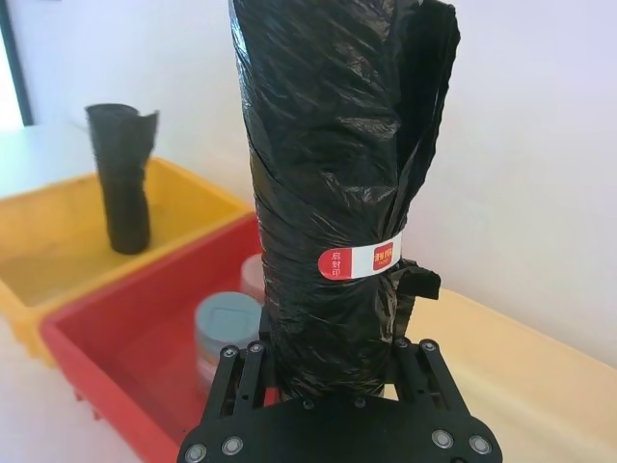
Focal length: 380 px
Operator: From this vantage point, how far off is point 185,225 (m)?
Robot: Approx. 0.485 m
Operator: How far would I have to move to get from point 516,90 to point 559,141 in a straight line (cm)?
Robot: Approx. 5.2 cm
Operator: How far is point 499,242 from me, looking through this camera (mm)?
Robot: Approx. 350 mm
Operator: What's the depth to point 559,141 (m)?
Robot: Approx. 0.295 m
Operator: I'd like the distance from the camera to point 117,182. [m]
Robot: Approx. 0.379 m
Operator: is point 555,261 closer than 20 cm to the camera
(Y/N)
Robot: N
